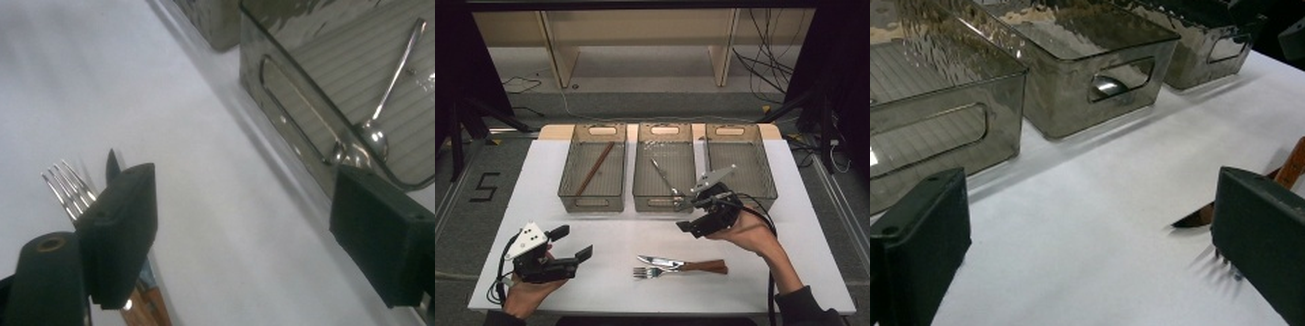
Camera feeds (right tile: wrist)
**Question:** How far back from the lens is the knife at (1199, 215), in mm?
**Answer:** It's roughly 252 millimeters from the lens.

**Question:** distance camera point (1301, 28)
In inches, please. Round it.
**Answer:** About 9 inches from the camera.

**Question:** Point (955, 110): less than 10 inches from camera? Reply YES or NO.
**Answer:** YES

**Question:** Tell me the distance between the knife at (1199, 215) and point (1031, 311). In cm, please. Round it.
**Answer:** Looks like 14 centimeters.

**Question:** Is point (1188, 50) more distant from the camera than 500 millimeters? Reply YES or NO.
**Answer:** NO

